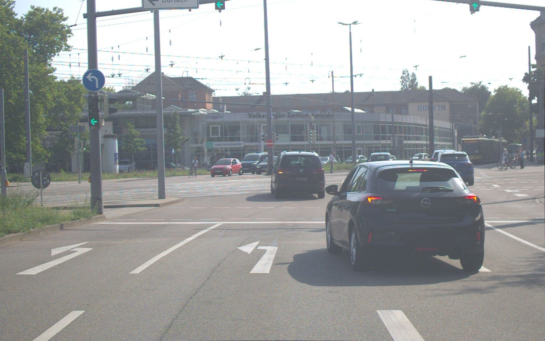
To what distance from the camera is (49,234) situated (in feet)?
61.2

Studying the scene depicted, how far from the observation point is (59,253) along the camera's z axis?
15197mm

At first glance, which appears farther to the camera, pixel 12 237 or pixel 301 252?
pixel 12 237

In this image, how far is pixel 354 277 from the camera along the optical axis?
1206 cm

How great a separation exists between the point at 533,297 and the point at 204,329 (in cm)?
394

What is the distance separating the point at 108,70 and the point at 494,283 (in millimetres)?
16301

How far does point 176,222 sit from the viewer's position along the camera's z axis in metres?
22.6

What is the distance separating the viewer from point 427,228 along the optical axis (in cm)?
1149

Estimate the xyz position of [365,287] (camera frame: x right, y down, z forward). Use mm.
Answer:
(1095, 1386, 11255)

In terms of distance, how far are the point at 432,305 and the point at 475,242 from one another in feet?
6.20

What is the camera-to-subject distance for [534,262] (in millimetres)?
14119

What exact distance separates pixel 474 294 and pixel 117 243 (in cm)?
781

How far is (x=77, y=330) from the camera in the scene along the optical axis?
27.7ft

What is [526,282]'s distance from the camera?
11.6m

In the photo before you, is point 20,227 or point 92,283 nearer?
point 92,283

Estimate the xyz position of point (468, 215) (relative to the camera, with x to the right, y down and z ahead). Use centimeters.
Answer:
(236, 57, 1160)

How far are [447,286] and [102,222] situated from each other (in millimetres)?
12648

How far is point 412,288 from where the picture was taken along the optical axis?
11.1 metres

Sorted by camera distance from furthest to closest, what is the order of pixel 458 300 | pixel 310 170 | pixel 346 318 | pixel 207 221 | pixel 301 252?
pixel 310 170
pixel 207 221
pixel 301 252
pixel 458 300
pixel 346 318

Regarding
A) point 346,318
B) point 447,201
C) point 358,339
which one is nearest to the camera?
point 358,339

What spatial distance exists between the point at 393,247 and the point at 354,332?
10.7 feet

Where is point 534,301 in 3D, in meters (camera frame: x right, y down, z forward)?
(2.78, 1.40, 10.24)
